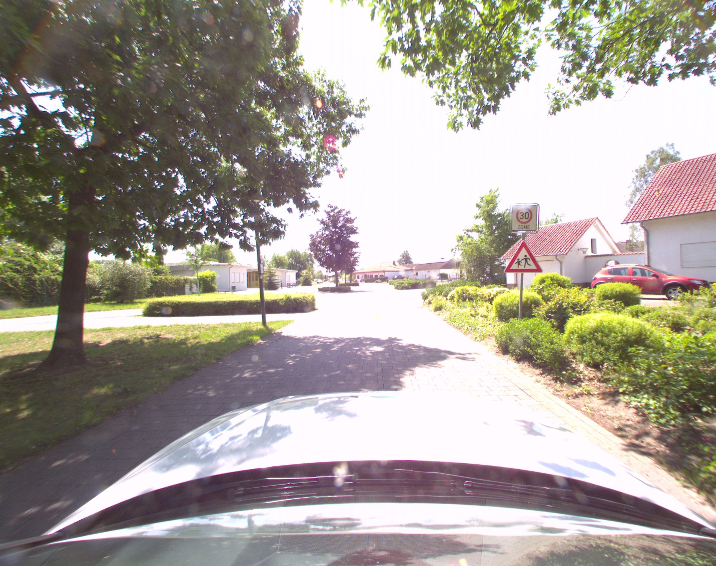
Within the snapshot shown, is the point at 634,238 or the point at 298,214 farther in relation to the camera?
the point at 634,238

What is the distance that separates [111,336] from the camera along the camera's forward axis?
8666 millimetres

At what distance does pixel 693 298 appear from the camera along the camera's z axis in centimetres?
785

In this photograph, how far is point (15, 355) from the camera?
6.77m

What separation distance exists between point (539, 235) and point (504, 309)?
18.1m

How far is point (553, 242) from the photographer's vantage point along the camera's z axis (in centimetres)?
2056

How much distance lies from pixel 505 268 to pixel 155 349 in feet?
26.9

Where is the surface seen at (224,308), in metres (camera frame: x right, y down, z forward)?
(-5.81, 1.09, 13.52)

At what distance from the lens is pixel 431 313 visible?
1185 cm

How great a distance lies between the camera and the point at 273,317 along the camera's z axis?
1240cm

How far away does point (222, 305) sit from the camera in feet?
44.3

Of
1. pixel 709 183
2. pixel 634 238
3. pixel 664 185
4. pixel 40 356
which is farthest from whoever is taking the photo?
pixel 634 238

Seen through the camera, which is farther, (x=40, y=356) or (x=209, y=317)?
(x=209, y=317)

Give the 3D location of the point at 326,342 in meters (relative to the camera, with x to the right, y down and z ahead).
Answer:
(-0.75, 1.41, 7.31)

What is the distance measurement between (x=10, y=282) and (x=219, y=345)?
16.6 meters

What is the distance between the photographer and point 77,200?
6.65 m

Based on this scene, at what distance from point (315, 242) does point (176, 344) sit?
28.5 m

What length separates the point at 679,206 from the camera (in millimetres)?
16077

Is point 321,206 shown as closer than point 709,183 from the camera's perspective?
Yes

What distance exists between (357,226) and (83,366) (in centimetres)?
3295

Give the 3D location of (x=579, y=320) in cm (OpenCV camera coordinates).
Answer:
(371, 62, 491)

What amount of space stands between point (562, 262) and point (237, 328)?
19.9 meters

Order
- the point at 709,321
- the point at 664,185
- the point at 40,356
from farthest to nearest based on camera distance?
the point at 664,185 > the point at 40,356 > the point at 709,321
